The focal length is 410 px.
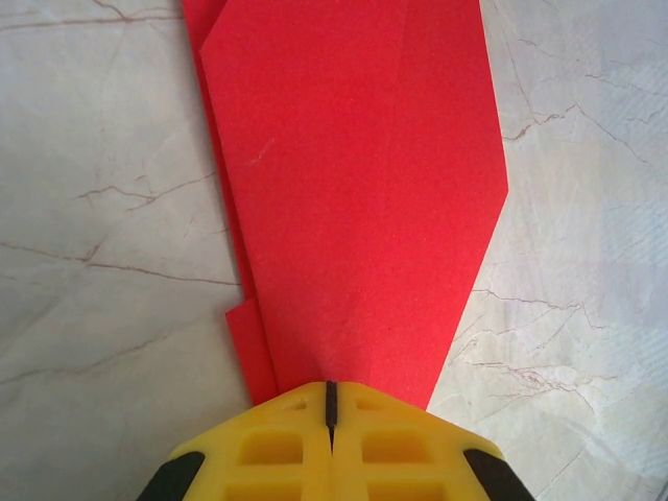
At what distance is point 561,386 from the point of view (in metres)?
0.173

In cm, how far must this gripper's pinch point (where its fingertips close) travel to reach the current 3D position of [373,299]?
2.6

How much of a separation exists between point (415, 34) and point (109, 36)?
0.072 metres

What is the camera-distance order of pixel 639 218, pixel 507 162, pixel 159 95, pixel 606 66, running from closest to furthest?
1. pixel 159 95
2. pixel 507 162
3. pixel 606 66
4. pixel 639 218

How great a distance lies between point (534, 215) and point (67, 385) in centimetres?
15.0

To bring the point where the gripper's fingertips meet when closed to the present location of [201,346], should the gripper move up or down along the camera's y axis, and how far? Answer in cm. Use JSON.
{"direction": "up", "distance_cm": 1.7}

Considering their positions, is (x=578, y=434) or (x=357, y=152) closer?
(x=357, y=152)

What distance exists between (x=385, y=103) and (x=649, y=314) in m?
0.240

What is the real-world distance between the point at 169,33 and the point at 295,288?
5.2cm

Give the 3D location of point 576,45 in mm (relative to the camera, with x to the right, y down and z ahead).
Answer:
(101, -83, 164)

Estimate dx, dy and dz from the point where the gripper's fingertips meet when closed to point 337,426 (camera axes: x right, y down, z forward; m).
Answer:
(0.001, -0.005, -0.023)

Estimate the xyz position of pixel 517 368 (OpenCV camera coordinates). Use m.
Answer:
(0.070, 0.043, 0.150)

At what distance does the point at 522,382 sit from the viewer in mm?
152

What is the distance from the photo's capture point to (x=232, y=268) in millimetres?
80

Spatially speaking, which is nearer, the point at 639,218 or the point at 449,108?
the point at 449,108

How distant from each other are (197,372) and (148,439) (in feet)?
0.046

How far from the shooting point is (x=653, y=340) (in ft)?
0.815

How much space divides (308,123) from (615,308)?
0.201 m

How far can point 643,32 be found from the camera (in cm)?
20.7

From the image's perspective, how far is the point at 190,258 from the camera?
0.246ft

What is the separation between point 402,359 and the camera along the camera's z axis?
4.16 inches

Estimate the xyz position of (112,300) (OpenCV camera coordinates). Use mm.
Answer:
(-36, 8, 67)

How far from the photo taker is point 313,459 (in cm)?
6.0

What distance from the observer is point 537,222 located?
0.152m

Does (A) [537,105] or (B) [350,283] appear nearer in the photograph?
(B) [350,283]

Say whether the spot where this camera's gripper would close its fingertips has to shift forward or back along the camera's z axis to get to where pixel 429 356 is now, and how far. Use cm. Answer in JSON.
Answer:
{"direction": "forward", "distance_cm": 1.9}

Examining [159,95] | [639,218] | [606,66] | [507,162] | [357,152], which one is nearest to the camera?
[159,95]
